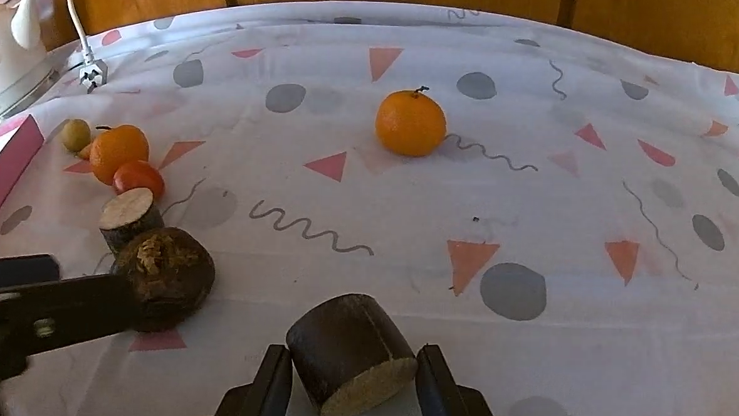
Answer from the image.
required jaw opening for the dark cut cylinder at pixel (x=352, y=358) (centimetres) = 3.3
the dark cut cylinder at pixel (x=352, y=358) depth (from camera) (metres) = 0.102
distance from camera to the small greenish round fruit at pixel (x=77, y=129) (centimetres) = 23.1
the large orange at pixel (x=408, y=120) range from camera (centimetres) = 20.0
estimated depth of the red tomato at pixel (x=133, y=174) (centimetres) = 18.0
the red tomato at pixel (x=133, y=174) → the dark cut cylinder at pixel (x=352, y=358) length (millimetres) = 157
